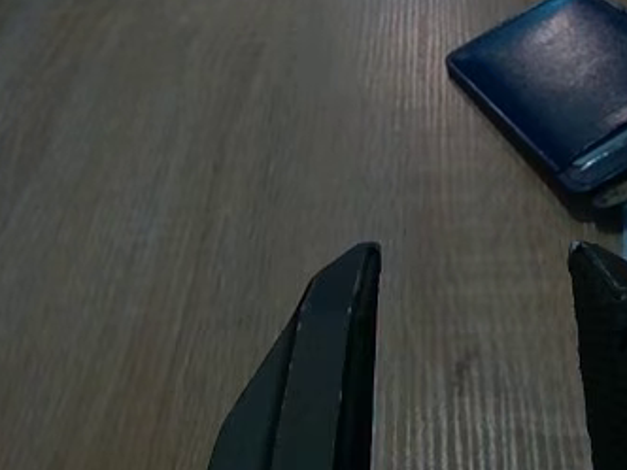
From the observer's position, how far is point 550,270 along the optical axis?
21.9 cm

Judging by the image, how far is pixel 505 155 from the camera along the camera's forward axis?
25.6cm

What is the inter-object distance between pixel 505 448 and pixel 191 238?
0.428 feet

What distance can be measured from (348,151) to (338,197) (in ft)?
0.075

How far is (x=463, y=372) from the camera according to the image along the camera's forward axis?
20.4 centimetres

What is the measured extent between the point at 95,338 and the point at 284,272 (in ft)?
0.202

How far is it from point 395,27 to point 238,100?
76 mm

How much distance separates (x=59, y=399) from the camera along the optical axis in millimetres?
236

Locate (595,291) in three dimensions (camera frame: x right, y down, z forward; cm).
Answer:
(3.8, 0.8, 9.6)

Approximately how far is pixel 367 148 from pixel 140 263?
0.088 metres

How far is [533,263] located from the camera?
0.728 feet

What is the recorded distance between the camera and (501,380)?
20.0cm

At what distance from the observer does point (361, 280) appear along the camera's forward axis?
3.76 inches

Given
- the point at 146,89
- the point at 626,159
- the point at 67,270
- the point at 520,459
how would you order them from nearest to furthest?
the point at 520,459
the point at 626,159
the point at 67,270
the point at 146,89

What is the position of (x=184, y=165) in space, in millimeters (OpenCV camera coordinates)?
(-48, -27, 295)

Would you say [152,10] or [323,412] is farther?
[152,10]

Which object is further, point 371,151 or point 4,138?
point 4,138

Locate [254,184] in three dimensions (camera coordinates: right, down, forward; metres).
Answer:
(-0.020, -0.019, 0.278)

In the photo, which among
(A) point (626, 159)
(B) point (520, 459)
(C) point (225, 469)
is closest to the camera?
(C) point (225, 469)

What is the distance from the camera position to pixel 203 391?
0.223 metres

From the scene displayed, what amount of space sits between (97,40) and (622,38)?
25.4cm

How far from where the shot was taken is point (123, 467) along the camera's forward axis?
214 millimetres

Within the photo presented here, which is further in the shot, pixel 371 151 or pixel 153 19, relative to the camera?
pixel 153 19
